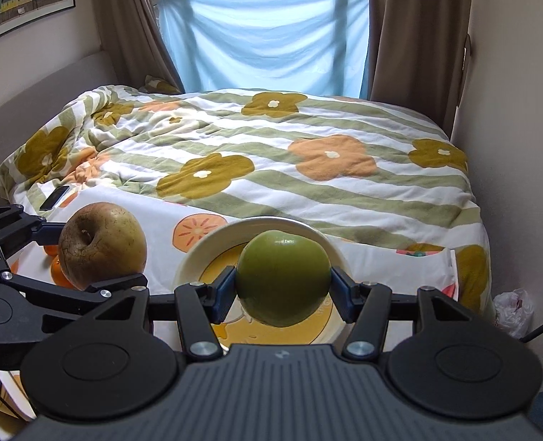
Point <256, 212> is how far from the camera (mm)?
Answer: 657 mm.
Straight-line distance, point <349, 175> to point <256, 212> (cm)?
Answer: 30.7 cm.
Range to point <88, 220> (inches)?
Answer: 6.2 in.
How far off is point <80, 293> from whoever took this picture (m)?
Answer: 0.112 m.
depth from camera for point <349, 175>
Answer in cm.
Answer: 75.7 cm.
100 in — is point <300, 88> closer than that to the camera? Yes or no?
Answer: Yes.
